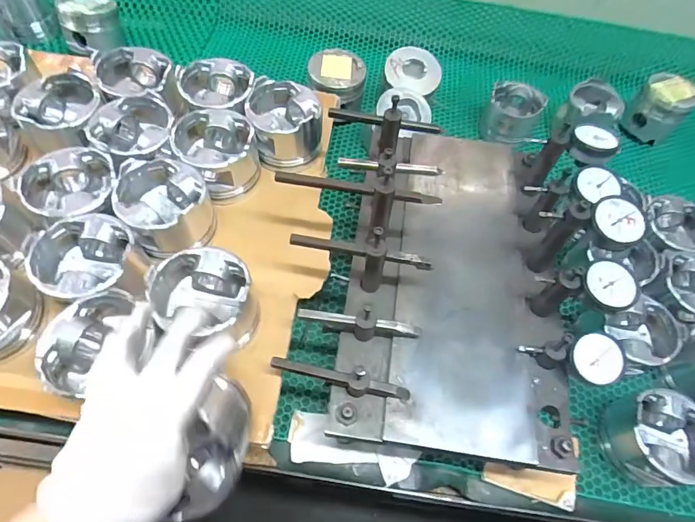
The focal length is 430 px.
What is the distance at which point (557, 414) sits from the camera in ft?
1.487

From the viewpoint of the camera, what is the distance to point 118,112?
556mm

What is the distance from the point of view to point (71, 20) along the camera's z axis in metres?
0.807

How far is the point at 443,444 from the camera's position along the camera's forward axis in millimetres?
417

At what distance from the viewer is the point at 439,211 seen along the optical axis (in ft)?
1.824

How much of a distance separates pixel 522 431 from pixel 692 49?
0.832 m

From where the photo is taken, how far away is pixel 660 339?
0.611 meters

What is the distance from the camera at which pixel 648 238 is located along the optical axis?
703 millimetres

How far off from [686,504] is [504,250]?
40.8 cm

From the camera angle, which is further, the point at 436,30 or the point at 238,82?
the point at 436,30

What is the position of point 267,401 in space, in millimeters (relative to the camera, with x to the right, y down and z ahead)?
(-84, 148, 453)

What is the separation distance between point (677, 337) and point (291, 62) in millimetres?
912

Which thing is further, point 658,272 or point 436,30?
point 436,30

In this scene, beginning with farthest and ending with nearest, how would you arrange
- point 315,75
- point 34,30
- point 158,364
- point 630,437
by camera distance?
point 34,30
point 315,75
point 630,437
point 158,364

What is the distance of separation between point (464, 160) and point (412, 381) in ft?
1.084

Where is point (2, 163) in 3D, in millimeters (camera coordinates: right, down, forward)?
(-451, -127, 559)

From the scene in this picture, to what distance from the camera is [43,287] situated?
0.419 meters

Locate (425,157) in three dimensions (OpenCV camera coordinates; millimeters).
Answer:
(112, -150, 620)

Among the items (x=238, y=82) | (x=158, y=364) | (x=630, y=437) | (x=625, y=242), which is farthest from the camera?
(x=238, y=82)

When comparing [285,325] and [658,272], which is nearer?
[285,325]

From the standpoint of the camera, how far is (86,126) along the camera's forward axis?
0.540 m

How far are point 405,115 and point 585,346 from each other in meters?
0.460

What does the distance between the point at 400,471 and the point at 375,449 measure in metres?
0.038
